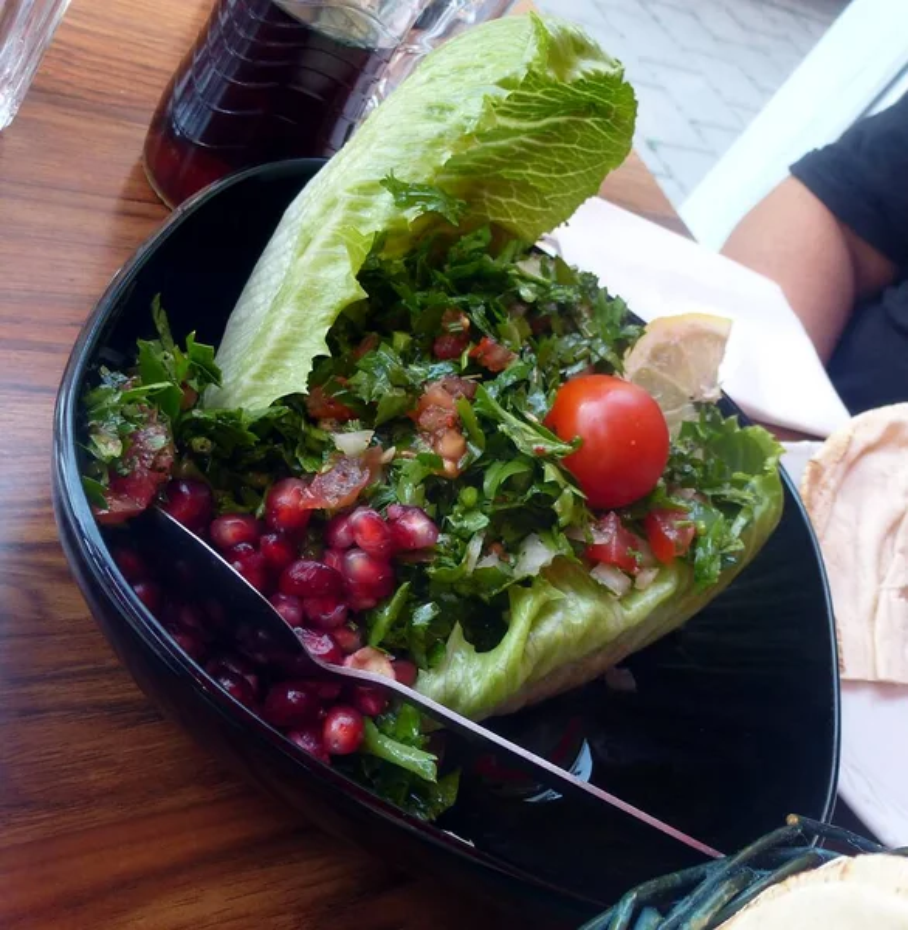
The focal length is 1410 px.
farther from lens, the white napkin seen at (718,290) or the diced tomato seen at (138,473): the white napkin
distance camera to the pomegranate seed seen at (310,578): 29.3cm
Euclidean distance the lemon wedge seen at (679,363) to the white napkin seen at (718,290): 13.7cm
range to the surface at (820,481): 43.7cm
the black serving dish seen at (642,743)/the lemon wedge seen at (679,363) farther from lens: the lemon wedge
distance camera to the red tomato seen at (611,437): 31.8cm
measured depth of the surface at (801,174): 63.4cm
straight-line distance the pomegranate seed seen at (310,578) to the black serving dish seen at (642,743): 8.8cm
